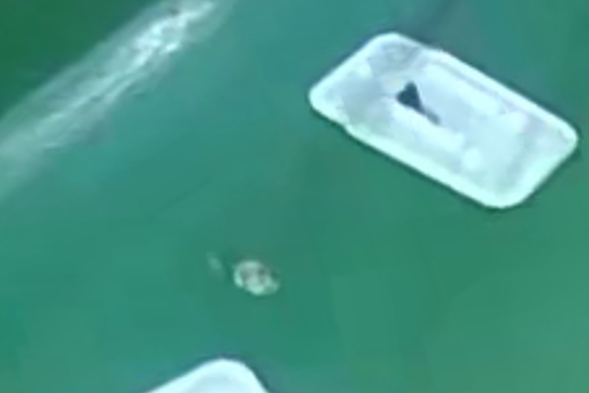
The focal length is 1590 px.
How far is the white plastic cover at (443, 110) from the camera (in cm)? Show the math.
Edge pixels: (341, 62), (552, 175)
True span ≈ 6.7 cm
Span in the image = sqrt((552 - 341)^2 + (175 - 62)^2) = 239 px
Distance from the camera = focal length * true span / span in the image = 1590 * 6.7 / 239 = 44.6 cm
